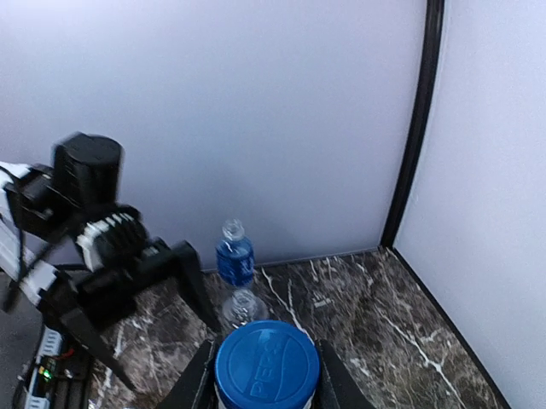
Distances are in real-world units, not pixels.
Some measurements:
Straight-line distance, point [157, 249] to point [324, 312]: 41.4 cm.
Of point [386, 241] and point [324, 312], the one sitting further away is point [386, 241].
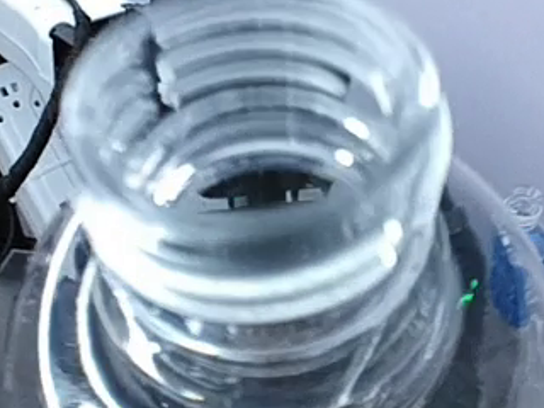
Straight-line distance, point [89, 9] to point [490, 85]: 39.2 cm.
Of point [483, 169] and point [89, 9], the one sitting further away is point [483, 169].
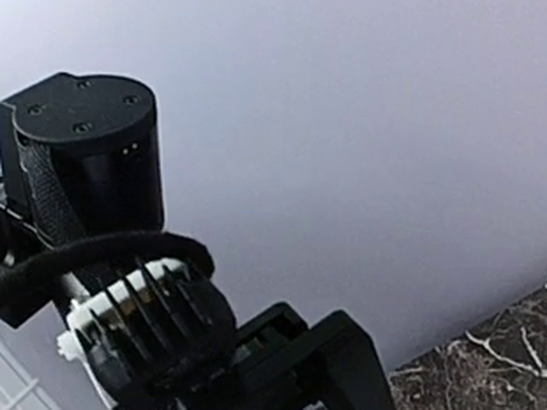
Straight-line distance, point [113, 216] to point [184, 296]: 9.3 cm.
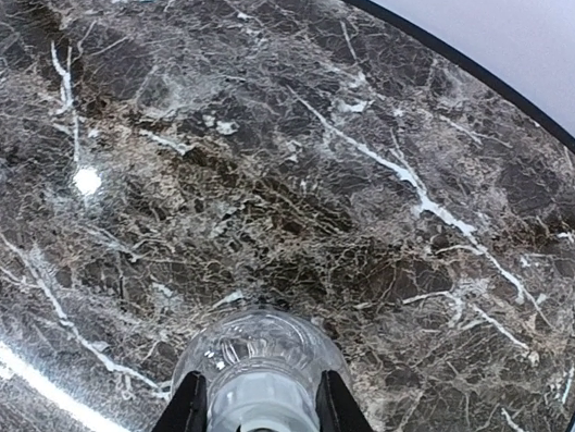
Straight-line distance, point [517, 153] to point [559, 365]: 21.6 cm.
